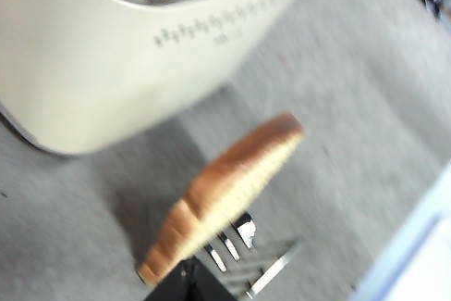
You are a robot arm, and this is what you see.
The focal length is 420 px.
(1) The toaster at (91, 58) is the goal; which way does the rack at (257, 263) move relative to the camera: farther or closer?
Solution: Closer.
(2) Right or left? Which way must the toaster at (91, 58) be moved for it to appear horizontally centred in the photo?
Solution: Right.
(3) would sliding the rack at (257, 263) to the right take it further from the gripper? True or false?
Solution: True.
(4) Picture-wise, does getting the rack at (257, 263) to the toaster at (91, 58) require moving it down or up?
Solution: Up.
